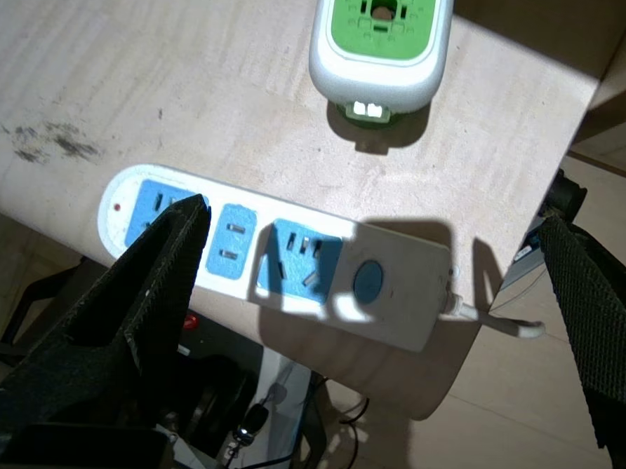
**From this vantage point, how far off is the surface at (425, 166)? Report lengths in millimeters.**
about 230 mm

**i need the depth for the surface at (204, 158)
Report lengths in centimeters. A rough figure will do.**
about 25 cm

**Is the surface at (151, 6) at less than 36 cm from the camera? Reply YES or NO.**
YES

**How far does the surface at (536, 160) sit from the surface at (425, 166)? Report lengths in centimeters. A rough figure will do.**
about 6 cm

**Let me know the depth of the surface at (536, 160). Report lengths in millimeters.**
about 223 mm

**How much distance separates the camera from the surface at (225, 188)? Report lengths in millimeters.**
about 214 mm

